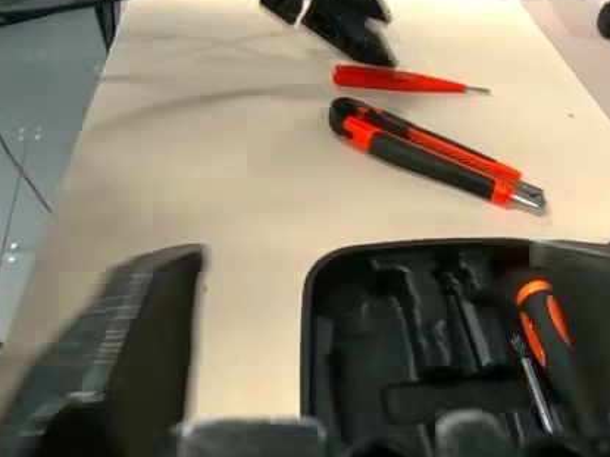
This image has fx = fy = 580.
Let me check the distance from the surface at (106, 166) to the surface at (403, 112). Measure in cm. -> 21 cm.
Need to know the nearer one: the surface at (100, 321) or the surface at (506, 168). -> The surface at (100, 321).
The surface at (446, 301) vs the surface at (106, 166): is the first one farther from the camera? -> No.
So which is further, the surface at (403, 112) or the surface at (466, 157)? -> The surface at (403, 112).
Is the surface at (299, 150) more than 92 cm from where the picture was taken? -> No.
